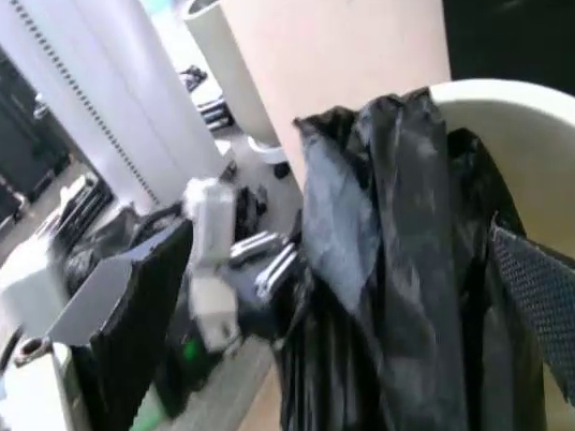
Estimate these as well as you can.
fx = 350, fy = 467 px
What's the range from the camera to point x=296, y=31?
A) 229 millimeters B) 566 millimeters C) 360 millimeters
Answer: B) 566 millimeters
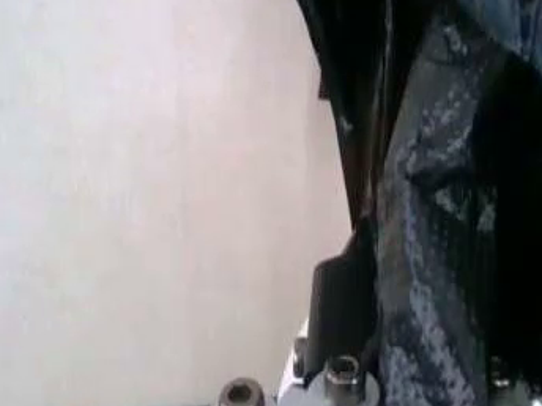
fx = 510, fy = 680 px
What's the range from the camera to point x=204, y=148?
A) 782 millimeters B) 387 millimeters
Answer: B) 387 millimeters
